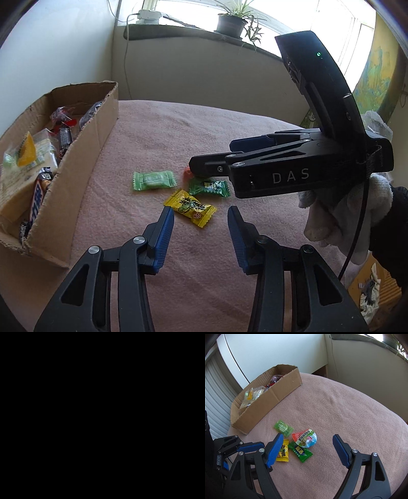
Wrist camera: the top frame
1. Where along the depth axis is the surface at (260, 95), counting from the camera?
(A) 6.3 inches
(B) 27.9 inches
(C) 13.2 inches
(B) 27.9 inches
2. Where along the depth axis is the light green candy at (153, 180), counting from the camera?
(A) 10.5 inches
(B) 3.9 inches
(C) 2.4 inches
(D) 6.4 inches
(D) 6.4 inches
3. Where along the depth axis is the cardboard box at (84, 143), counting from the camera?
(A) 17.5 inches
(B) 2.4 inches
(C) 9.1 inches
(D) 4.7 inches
(D) 4.7 inches
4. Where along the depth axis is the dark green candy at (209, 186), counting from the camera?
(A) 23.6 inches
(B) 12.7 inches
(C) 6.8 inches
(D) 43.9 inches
(C) 6.8 inches
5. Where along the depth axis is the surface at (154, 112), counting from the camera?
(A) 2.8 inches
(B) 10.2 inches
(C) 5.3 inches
(B) 10.2 inches
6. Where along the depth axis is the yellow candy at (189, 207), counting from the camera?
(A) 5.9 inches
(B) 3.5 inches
(A) 5.9 inches
